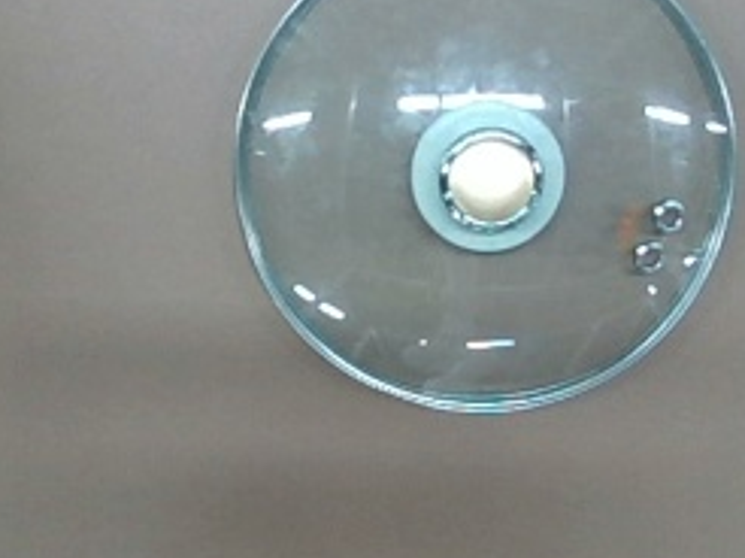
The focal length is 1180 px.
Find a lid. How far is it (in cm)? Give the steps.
Pixel: (486, 162)
Edges: (237, 163), (734, 163)
Apparent span = 734 − 237 = 497 px
True span ≈ 23.9 cm
Distance = focal length × true span ÷ apparent span = 1180 × 23.9 ÷ 497 = 56.7 cm
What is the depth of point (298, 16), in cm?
56.5
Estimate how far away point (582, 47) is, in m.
0.560
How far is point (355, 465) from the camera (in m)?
0.593
